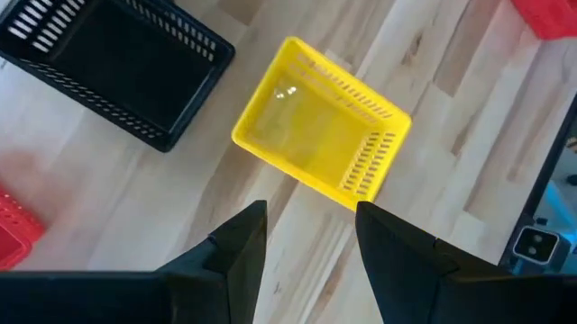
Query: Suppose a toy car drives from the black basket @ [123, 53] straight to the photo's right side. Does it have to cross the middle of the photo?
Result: yes
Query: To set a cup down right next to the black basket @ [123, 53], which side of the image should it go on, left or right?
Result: left
